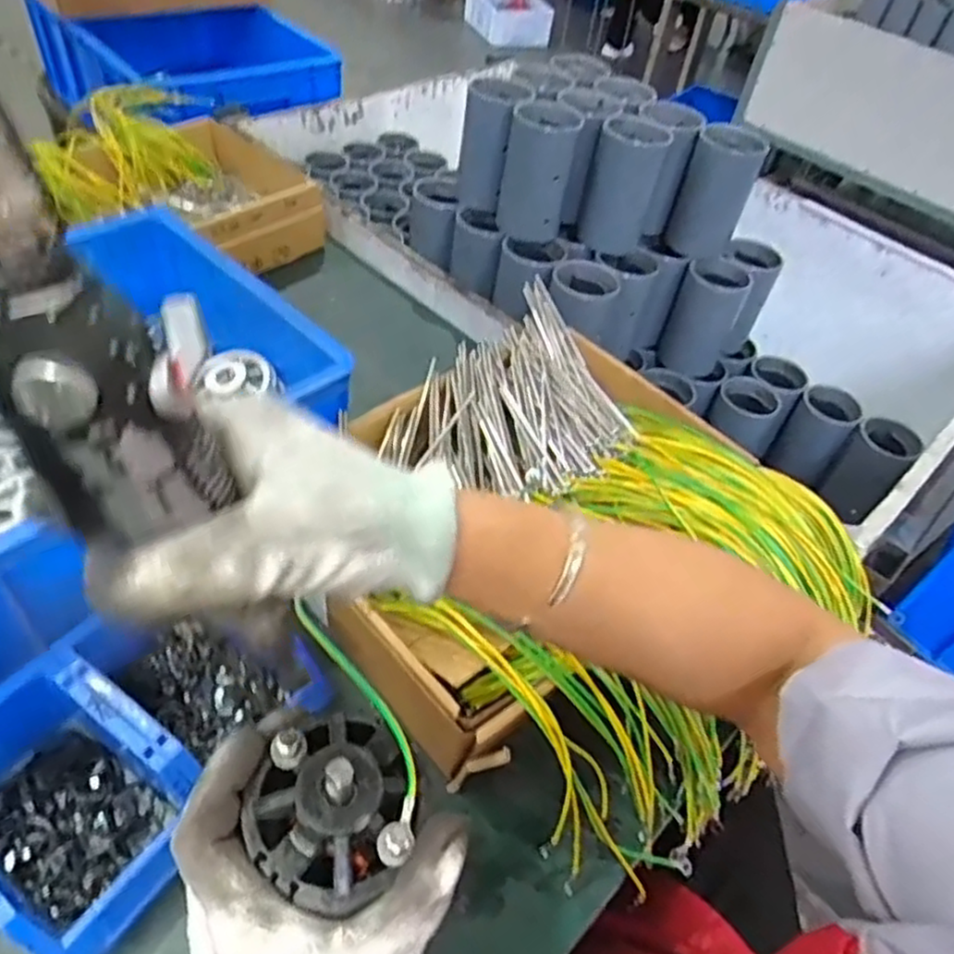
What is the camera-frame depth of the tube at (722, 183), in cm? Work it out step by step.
Edges: (741, 126), (684, 256)
Real size parallel to the image plane: about 16.2 cm
Size in the image = sqrt((741 - 684)^2 + (256 - 126)^2) = 142 px
Focal length: about 710 px
Depth = focal length * real size / size in the image = 710 * 16.2 / 142 = 81.0 cm
